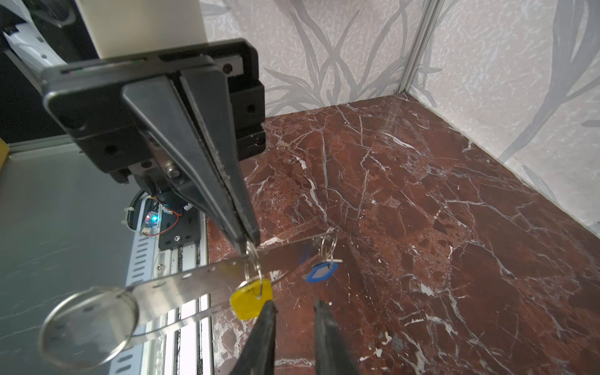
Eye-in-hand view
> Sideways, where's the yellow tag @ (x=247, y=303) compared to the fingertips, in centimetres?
2.2 centimetres to the left
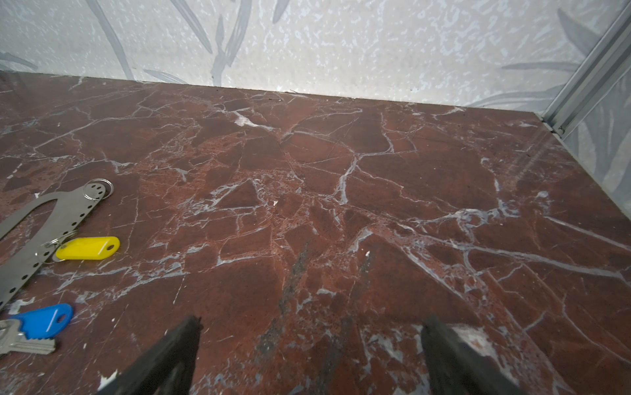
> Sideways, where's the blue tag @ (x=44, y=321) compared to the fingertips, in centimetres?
18.8 centimetres to the left
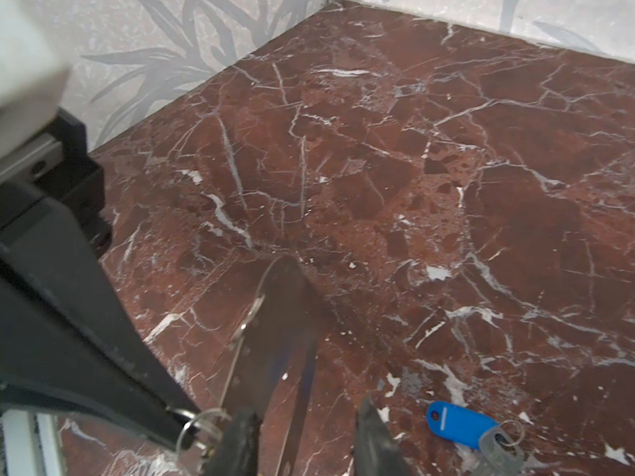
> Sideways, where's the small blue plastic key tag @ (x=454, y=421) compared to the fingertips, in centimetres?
10.9 centimetres to the right
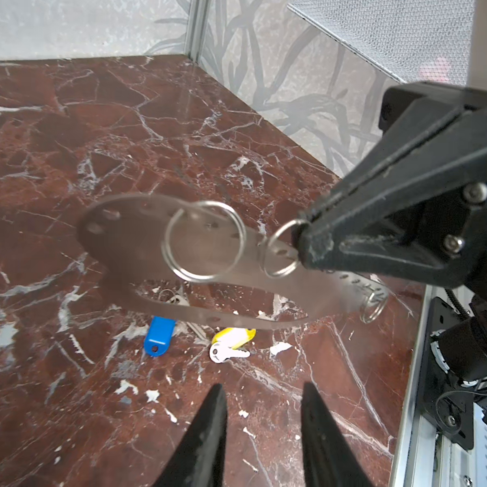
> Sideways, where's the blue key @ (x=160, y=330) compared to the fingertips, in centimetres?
9.6 centimetres to the left
